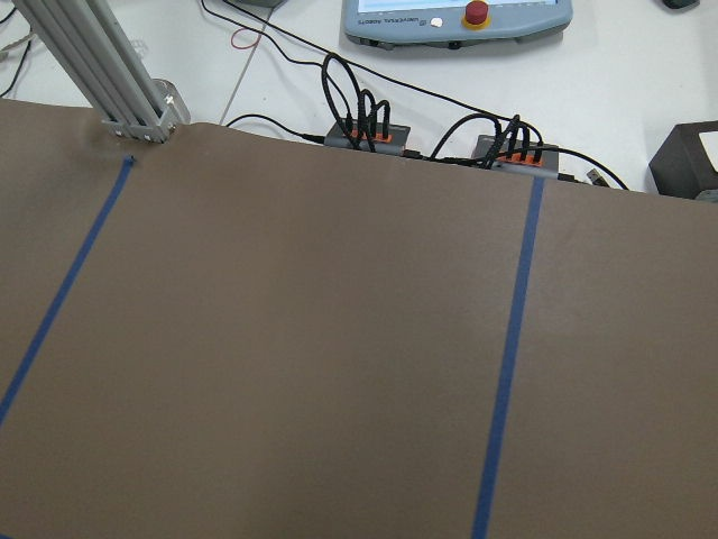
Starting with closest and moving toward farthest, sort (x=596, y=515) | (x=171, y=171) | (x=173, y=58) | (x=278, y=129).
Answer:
(x=596, y=515), (x=171, y=171), (x=278, y=129), (x=173, y=58)

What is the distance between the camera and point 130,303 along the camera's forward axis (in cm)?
46.3

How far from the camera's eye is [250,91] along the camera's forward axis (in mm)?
695

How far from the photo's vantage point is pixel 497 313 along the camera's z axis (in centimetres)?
43.0

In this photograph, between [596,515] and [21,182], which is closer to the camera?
[596,515]

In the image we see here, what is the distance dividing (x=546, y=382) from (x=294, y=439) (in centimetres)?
20.1

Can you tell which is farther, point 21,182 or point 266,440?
point 21,182

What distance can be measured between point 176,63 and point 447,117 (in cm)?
39.1

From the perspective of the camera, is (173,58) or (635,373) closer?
(635,373)

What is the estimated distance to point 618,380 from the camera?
1.311 ft

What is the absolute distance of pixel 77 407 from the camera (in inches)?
16.83

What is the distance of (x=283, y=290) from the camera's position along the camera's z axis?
0.46m

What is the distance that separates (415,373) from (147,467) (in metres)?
0.22

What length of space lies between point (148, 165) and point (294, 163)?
0.494 ft

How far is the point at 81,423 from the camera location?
421 mm

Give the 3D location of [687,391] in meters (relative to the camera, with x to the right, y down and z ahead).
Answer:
(0.249, 0.094, 0.392)

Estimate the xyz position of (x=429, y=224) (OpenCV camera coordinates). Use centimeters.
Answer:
(6.4, -4.0, 47.1)

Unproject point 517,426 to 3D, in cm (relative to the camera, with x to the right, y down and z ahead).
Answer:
(12.0, 12.0, 39.2)

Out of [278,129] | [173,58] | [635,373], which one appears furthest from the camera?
[173,58]

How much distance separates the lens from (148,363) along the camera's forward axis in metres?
0.44

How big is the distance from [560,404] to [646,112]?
41.5cm

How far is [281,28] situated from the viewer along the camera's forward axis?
74.1cm

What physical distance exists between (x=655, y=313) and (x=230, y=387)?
0.35 m
